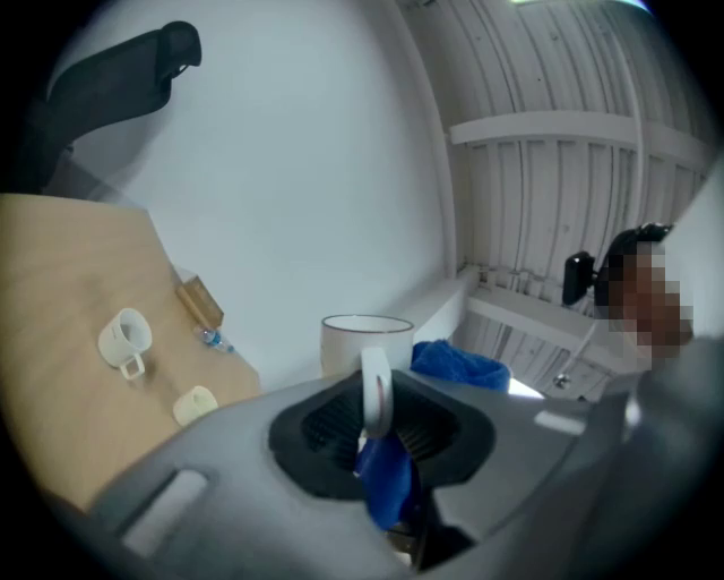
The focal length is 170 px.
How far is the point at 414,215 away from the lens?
118.7cm

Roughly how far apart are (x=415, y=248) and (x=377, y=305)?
0.537m

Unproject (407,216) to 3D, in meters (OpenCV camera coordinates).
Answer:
(0.289, -0.510, 1.153)

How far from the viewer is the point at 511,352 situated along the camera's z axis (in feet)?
5.976

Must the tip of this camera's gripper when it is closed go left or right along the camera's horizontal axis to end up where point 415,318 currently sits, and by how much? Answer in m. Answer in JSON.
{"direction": "right", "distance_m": 0.382}

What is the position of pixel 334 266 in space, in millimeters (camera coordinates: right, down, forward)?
(-189, -122, 957)

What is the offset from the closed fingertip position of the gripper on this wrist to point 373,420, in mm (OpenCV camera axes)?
(-4, 28, -21)

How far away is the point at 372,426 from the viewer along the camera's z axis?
0.294 feet

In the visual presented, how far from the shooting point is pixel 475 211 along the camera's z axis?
4.717 feet

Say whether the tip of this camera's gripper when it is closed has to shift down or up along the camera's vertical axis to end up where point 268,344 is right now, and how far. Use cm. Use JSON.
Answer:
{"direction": "down", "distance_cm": 26.5}

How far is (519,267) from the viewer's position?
135.1 cm

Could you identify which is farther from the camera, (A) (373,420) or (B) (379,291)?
(B) (379,291)

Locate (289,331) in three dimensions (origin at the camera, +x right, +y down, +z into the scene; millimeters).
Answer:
(-446, 247, 906)

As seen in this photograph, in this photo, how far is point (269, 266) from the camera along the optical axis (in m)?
0.756

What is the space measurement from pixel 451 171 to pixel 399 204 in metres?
0.579

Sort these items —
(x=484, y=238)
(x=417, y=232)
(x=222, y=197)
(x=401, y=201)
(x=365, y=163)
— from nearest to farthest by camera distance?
(x=222, y=197) → (x=365, y=163) → (x=401, y=201) → (x=417, y=232) → (x=484, y=238)

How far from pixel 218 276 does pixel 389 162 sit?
3.744 feet

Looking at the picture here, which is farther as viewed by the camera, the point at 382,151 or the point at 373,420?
the point at 382,151

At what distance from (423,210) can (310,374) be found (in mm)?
1468

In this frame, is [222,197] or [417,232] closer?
[222,197]

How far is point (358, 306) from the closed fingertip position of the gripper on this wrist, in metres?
1.042

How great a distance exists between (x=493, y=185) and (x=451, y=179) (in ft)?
1.454

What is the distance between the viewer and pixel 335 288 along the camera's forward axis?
1.004 metres

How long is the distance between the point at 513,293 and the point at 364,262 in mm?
1633

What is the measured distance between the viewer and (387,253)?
1153mm

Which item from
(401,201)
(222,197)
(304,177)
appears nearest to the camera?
(222,197)

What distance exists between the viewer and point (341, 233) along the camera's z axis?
36.10 inches
